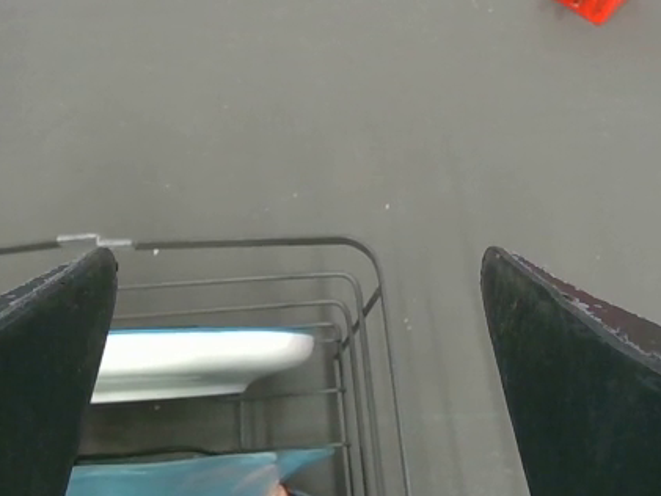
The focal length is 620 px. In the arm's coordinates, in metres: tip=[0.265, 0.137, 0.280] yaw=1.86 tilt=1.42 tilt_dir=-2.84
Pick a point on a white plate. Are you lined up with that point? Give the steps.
White plate: pixel (149, 364)
Going straight down, the gripper lands at: (326, 434)
Gap right in the picture ≈ -0.056 m
Gap up in the picture ≈ -0.005 m (measured in the arm's xy plane; from this camera angle, the point appears above the landing spot)
Picture right, in the arm's axes = (cos(yaw), sin(yaw)) = (cos(1.86), sin(1.86)) = (-0.285, 0.958)
Picture up, in the arm's axes = (-sin(yaw), cos(yaw)) = (-0.958, -0.285)
Move = gap right × picture right + gap up × picture up = -0.056 × (-0.285, 0.958) + (-0.005) × (-0.958, -0.285) = (0.021, -0.052) m
Goal = tip + move = (0.265, 0.137) + (0.021, -0.052) = (0.286, 0.085) m
Distance to move = √(0.021² + (-0.052)²) = 0.056 m
Lined up (within 0.02 m)? 0.056 ≥ 0.02, so no
